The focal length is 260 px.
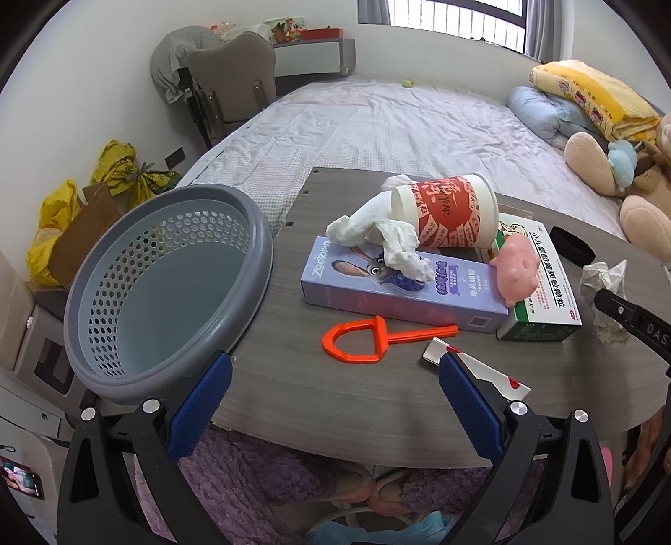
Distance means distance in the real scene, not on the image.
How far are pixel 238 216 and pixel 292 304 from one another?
13.6 cm

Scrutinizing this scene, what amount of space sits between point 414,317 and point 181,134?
5.776ft

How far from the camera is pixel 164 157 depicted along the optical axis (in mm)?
1171

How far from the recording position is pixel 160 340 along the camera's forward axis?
346 mm

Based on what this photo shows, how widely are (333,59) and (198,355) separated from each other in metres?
1.406

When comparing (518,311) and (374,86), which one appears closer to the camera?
(518,311)

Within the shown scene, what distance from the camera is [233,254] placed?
0.338 m

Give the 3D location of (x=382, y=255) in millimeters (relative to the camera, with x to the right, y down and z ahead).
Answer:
(34, -18, 184)

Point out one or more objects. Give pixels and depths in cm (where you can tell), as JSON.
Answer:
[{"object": "grey perforated basket", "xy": [139, 289], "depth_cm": 30.2}, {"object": "purple box", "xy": [403, 289], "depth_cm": 16.7}, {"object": "tipped red paper cup", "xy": [449, 210], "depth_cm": 18.0}, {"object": "white tissue", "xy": [382, 239]}]

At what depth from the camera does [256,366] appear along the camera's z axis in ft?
0.564

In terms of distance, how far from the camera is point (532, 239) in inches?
7.56

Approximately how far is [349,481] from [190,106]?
1748 millimetres

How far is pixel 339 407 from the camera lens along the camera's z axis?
153 mm

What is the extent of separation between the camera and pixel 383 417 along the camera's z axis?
14.7 cm

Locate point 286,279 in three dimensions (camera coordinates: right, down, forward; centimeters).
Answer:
(-4.2, -0.1, 21.7)

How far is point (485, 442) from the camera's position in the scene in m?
0.062

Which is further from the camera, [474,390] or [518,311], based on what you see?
[518,311]

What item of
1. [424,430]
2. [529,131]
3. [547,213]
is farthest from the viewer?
[529,131]
